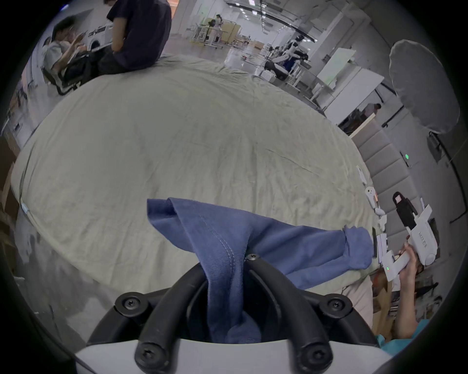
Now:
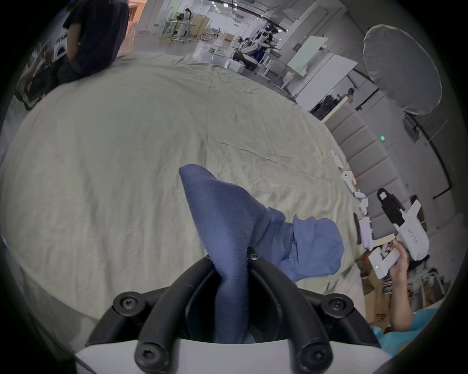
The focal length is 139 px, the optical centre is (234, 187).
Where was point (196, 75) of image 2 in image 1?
[239, 84]
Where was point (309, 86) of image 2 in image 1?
[338, 99]
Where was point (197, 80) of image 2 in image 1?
[241, 89]
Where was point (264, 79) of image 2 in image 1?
[294, 90]
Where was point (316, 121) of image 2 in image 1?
[344, 137]
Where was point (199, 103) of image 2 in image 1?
[247, 112]
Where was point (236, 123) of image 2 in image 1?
[278, 133]
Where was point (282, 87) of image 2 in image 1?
[311, 99]
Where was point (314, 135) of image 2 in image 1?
[342, 150]
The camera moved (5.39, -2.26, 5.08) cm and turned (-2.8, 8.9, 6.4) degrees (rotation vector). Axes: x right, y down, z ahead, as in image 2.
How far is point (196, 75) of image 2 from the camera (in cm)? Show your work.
Match in image 1: (239, 84)
Lens distortion: too large to triangulate
Depth ≈ 47.4 cm
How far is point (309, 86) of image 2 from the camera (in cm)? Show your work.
Match in image 1: (338, 99)
Lens distortion: too large to triangulate
Depth ≈ 238.9 cm
